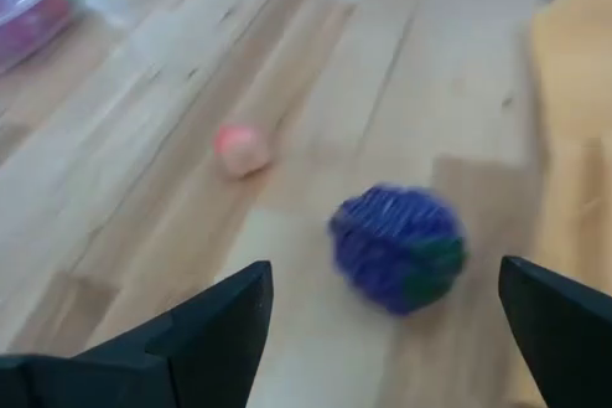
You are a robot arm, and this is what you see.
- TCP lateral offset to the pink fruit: Left 0.07 m.
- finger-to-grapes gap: 0.03 m.
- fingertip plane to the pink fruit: 0.11 m.
